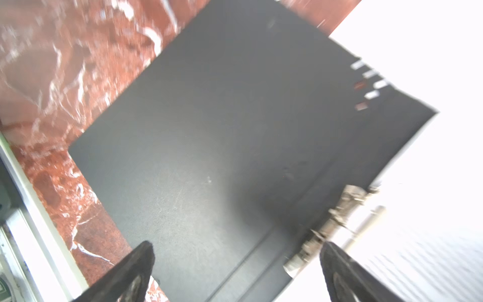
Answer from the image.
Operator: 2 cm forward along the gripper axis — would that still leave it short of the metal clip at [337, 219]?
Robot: yes
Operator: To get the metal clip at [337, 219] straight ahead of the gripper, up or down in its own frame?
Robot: down
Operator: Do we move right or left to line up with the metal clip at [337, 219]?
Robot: right
